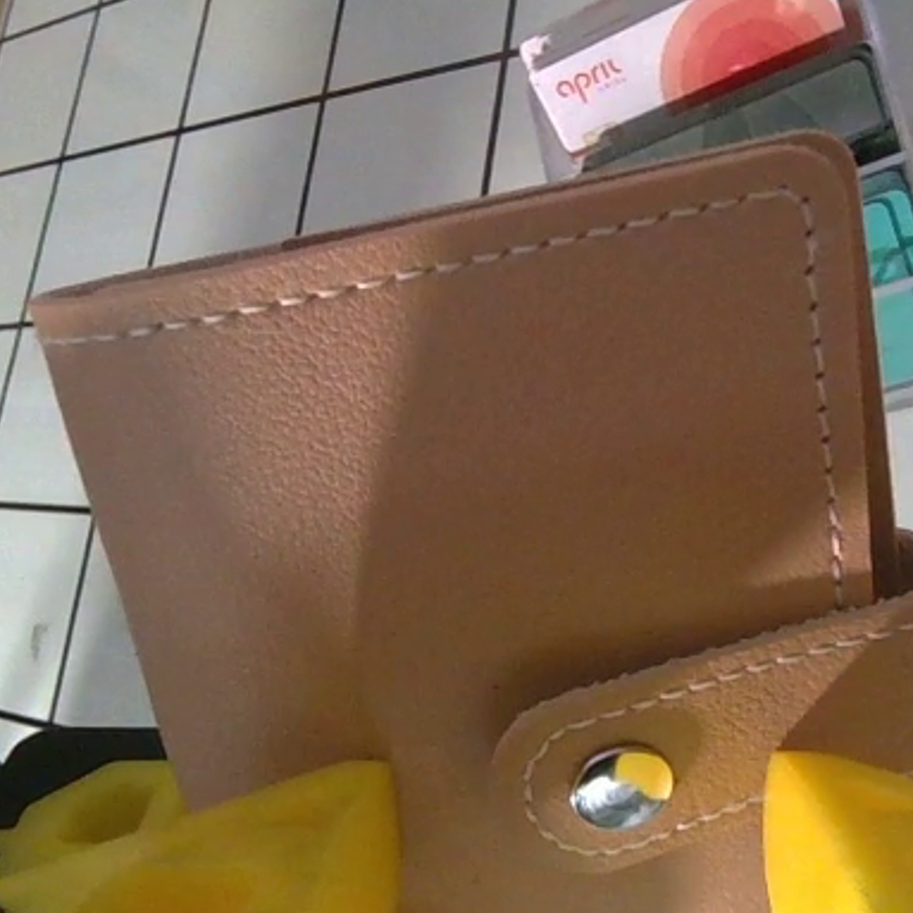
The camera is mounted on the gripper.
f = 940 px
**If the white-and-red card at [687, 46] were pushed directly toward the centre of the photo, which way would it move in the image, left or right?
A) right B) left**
B

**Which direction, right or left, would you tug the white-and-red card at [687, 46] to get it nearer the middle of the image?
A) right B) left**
B

